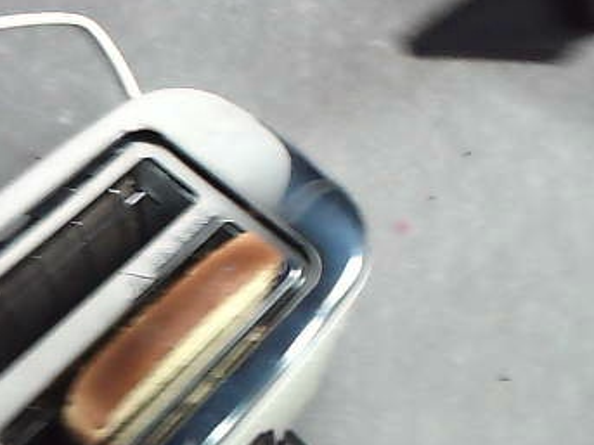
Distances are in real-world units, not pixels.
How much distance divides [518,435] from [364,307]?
135mm

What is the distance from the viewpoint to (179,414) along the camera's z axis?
317mm

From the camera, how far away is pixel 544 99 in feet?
2.21

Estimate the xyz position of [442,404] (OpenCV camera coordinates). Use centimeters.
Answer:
(9.9, 12.4, 52.8)

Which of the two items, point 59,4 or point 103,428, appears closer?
point 103,428

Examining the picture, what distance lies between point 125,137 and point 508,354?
31.7cm

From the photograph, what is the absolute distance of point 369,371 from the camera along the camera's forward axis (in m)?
0.54

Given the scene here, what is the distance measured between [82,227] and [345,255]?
0.13m

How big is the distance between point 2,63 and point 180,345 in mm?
416

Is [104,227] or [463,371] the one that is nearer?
[104,227]

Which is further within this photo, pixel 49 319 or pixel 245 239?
pixel 49 319

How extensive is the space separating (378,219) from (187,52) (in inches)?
8.32

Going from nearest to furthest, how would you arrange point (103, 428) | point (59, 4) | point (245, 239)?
point (103, 428)
point (245, 239)
point (59, 4)

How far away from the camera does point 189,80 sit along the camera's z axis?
644 mm

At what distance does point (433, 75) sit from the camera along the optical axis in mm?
674

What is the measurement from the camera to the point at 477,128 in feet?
2.14

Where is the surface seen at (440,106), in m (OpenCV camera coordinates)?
(0.117, -0.094, 0.659)

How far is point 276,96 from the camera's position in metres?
0.65

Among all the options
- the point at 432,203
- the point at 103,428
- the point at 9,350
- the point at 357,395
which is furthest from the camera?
the point at 432,203

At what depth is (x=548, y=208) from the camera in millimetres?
619

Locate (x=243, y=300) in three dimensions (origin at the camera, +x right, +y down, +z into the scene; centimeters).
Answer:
(-2.3, 3.3, 32.9)

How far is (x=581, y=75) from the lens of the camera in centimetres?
69.2

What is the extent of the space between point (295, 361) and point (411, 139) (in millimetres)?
336
